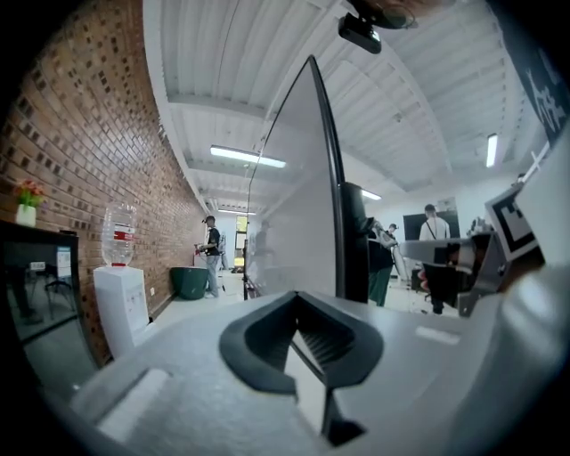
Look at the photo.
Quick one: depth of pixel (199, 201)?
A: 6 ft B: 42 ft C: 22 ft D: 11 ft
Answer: D: 11 ft
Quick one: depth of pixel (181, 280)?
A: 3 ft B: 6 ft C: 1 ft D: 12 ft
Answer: B: 6 ft
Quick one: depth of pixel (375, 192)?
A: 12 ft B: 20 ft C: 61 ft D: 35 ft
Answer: A: 12 ft
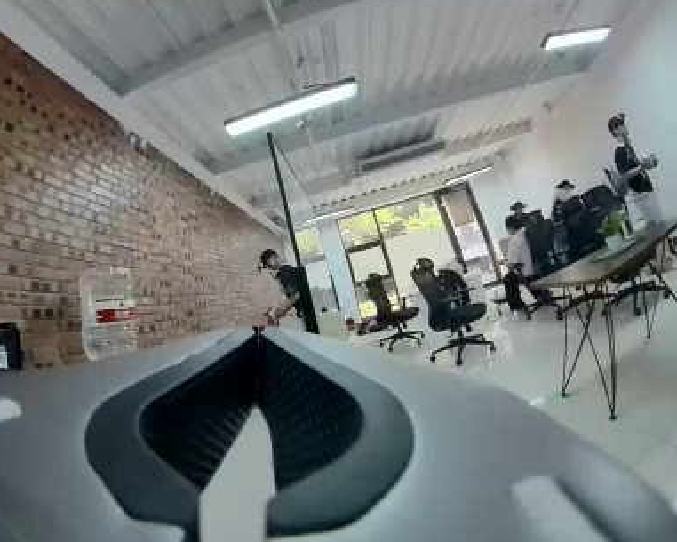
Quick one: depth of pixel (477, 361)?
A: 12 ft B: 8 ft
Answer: B: 8 ft
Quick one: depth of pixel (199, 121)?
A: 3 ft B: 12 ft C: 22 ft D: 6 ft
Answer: D: 6 ft
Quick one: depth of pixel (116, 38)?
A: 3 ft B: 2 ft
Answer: A: 3 ft
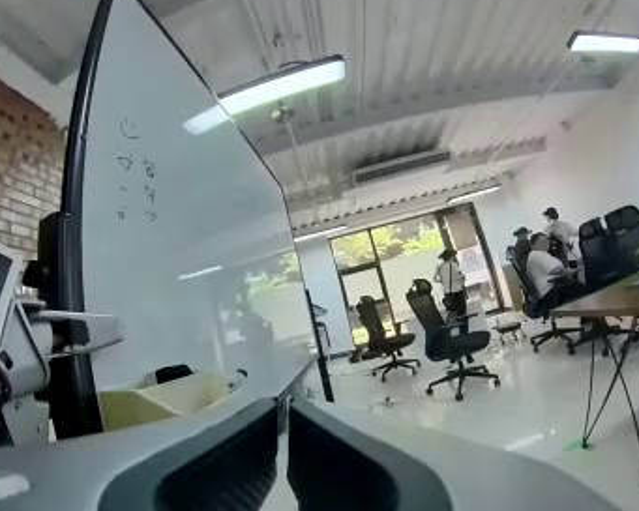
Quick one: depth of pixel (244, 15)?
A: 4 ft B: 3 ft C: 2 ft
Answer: A: 4 ft
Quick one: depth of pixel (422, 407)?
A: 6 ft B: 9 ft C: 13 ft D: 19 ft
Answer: A: 6 ft
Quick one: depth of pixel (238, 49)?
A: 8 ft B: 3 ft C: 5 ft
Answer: C: 5 ft
